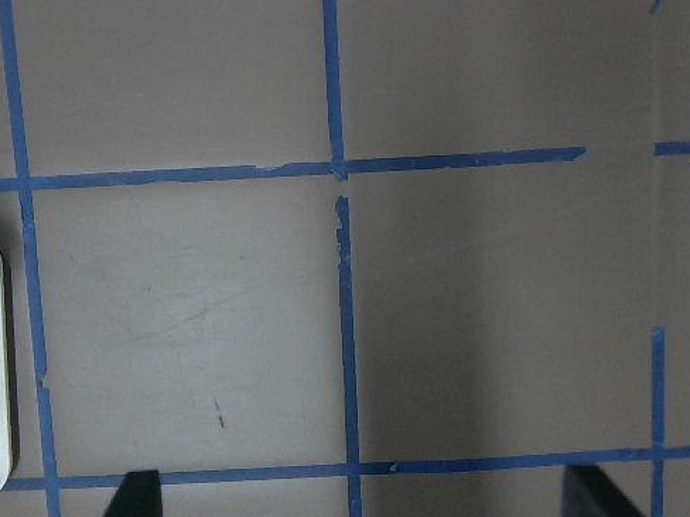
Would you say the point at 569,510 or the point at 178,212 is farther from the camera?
the point at 178,212
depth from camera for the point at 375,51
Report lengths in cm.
about 48.5 cm
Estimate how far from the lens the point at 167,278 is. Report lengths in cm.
about 50.1 cm
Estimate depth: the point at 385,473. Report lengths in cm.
about 53.0 cm
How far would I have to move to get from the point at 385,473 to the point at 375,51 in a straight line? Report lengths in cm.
about 33.0 cm
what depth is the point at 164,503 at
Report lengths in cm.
about 52.5 cm
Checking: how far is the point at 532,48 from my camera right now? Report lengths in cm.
about 49.0 cm
